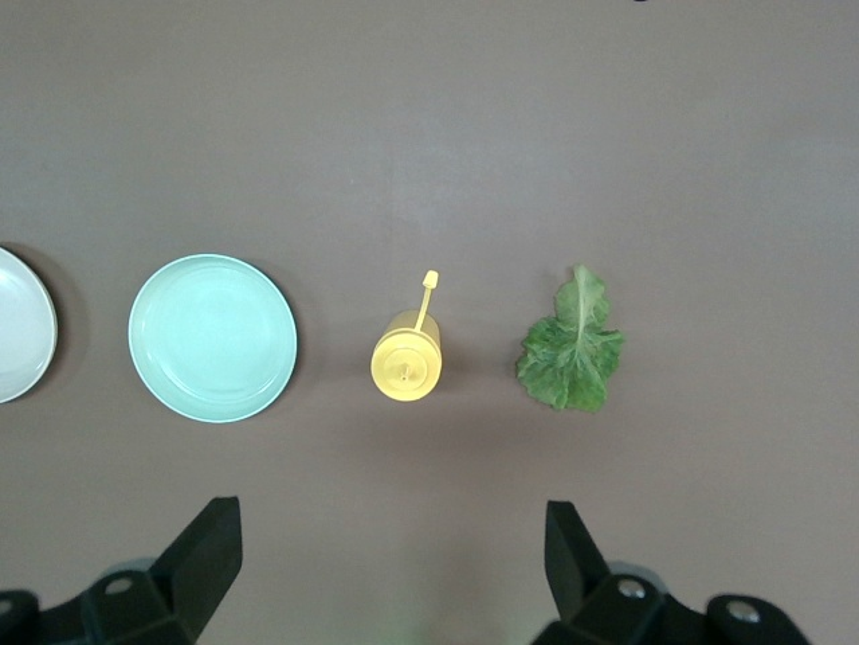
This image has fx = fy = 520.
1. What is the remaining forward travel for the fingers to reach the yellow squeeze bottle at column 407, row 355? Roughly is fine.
approximately 29 cm
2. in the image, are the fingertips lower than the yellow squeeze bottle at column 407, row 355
yes
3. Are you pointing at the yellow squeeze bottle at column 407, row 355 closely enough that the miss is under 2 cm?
yes
